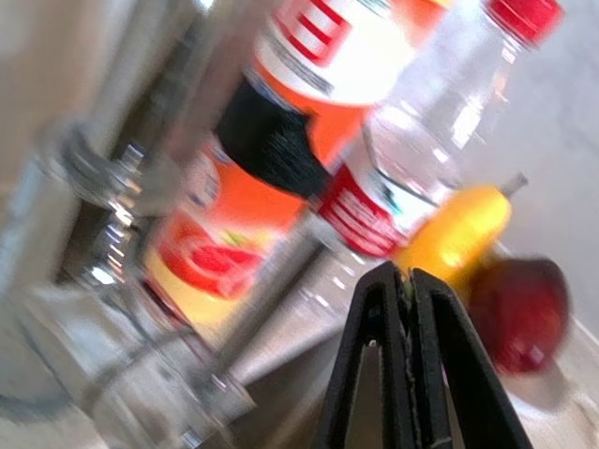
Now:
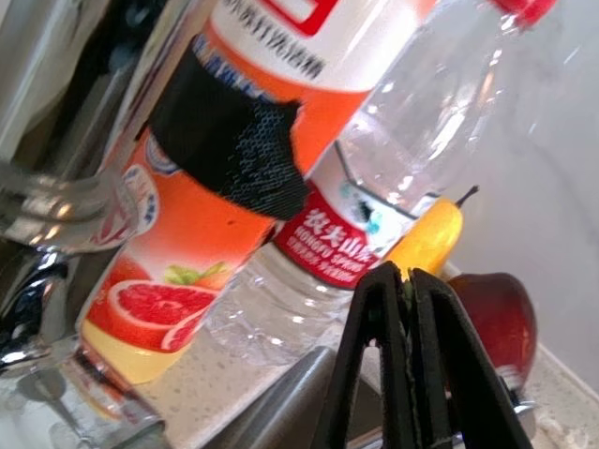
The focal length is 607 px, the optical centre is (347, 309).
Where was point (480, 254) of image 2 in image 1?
[531, 240]
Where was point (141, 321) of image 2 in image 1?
[205, 273]
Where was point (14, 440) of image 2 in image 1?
[101, 330]
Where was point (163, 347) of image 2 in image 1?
[224, 294]
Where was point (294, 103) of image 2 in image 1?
[314, 114]
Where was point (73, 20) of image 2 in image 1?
[141, 78]
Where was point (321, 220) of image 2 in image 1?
[355, 202]
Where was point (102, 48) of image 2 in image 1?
[158, 93]
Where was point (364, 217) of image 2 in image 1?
[388, 202]
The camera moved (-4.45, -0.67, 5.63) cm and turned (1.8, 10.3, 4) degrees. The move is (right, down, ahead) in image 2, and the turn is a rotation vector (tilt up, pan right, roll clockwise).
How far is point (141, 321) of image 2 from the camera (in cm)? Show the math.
Match in image 1: (205, 273)
Lens distortion: small
Without the rotation = (205, 273) rotated by (-1.8, -10.3, -4) degrees = (82, 305)
Shift in x = 82 - 141 = -59 px
Pixels from centre = 82 - 347 = -265 px
Depth = (focal length · move right - pixels from centre · move ahead) / shift = (607 · (-4.45) - (-265) · 5.63) / (-59) = (-2701.15 - (-1491.95)) / (-59) = -1209.2 / (-59) = 20.5 cm
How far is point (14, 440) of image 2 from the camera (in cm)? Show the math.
Match in image 1: (101, 330)
Lens distortion: small
Without the rotation = (101, 330) rotated by (-1.8, -10.3, -4) degrees = (-35, 375)
Shift in y = 375 - 440 = -65 px
Pixels from centre = 375 - 309 = 66 px
Depth = (focal length · move down - pixels from centre · move ahead) / shift = (607 · (-0.67) - 66 · 5.63) / (-65) = (-406.69 - 371.58) / (-65) = -778.27 / (-65) = 12.0 cm
